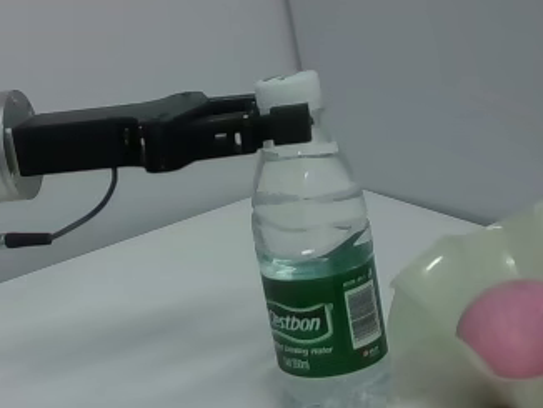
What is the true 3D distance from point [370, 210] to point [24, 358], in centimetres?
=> roughly 32.0 cm
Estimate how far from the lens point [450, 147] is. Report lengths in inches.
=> roughly 31.1 in
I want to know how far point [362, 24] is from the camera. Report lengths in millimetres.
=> roughly 843 mm
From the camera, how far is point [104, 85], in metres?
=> roughly 0.900 m
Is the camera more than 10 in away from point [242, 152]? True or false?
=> true
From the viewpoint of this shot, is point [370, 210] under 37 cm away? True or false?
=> false
